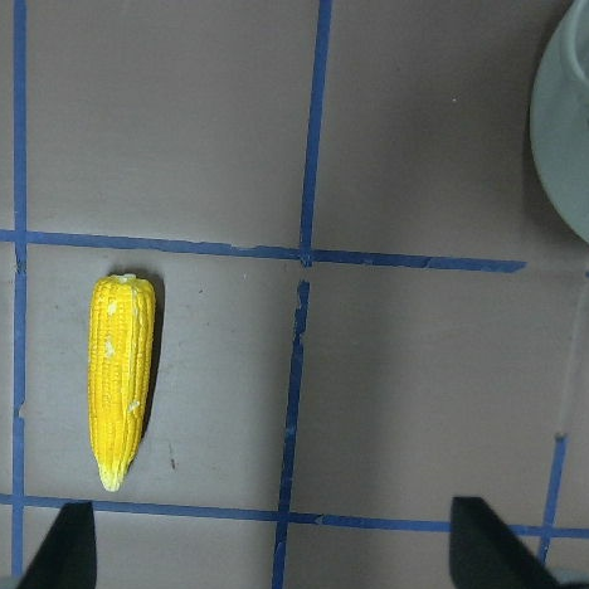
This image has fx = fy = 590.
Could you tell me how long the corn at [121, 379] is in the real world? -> approx. 0.178 meters
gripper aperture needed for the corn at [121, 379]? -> approx. 0.046 meters
